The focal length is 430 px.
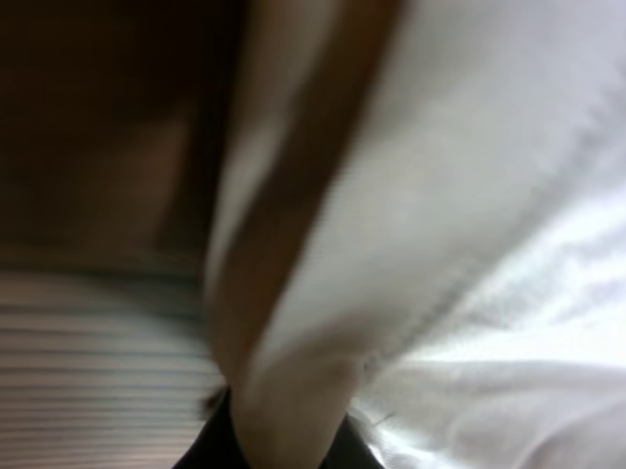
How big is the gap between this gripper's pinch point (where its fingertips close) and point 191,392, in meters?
0.021

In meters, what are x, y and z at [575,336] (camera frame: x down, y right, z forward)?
(0.029, 0.073, 0.123)

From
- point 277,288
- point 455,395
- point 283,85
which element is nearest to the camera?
point 283,85

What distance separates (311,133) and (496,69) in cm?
3.1

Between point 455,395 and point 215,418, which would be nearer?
point 215,418

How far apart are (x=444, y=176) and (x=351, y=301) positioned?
3.1 cm

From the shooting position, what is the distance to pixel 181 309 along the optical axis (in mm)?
81

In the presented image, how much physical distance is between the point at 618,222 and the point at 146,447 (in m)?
0.126

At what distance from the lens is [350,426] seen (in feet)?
0.221

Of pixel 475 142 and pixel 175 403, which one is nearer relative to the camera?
pixel 475 142

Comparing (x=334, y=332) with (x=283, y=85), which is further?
(x=334, y=332)

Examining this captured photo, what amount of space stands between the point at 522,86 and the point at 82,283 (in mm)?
82

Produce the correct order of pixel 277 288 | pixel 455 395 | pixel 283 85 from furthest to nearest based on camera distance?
pixel 455 395 → pixel 277 288 → pixel 283 85

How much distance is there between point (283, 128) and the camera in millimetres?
64

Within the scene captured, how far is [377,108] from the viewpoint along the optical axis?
6.6 centimetres

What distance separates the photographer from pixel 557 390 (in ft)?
0.464

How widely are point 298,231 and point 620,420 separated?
170 millimetres

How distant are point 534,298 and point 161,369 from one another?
0.294ft

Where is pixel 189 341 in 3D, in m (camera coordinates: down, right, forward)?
(0.023, -0.026, 0.087)

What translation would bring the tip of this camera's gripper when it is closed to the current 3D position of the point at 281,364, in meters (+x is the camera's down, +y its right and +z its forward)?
(-0.006, 0.001, -0.004)

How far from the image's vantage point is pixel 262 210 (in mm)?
71

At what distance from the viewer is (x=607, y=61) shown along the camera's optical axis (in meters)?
0.074

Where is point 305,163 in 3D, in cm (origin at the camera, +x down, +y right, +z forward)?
(-1.1, -0.1, 6.8)

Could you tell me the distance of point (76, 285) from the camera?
0.071 metres

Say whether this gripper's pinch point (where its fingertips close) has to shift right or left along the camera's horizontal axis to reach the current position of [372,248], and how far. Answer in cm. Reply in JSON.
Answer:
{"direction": "right", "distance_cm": 1.9}

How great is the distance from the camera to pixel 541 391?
0.139 m

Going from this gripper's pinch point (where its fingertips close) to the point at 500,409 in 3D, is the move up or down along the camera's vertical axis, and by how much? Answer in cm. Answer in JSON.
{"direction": "down", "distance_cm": 2.2}
